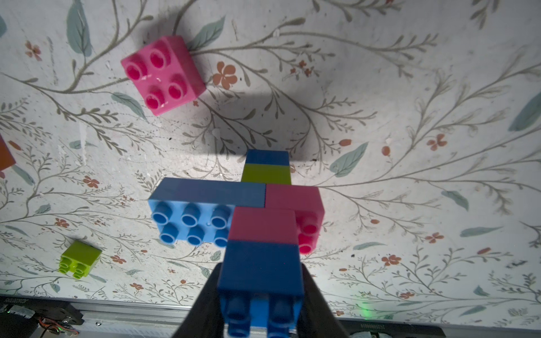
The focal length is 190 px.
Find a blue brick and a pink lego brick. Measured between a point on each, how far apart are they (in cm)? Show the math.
Blue brick: at (256, 156), depth ≈ 14.0 cm
Pink lego brick: at (160, 68), depth ≈ 9.9 cm
Offset across the image ≈ 6.4 cm
Depth offset = 14.0 − 9.9 = 4.1 cm
Total distance = √(offset across the image² + depth offset²) = √(6.4² + 4.1²) = 7.6 cm
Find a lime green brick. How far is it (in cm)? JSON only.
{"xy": [79, 257], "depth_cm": 22.1}
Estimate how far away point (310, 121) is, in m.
0.132
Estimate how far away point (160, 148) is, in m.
0.153
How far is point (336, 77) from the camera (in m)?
0.117
